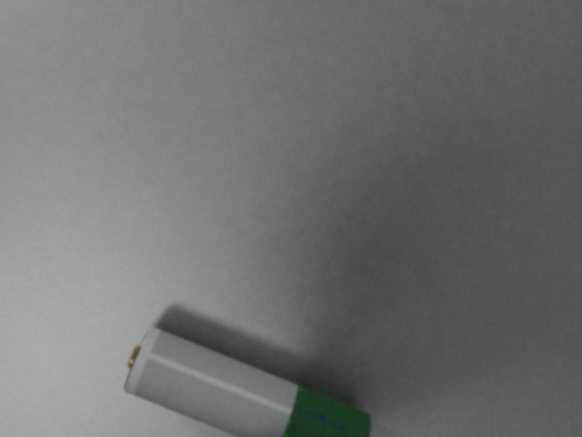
pixel column 470, row 321 camera depth = 6 inches.
camera-to-pixel column 411, row 398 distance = 6 inches.
range to the battery at column 248, row 402 = 5 inches.
range to pixel column 362, row 88 = 5 inches.
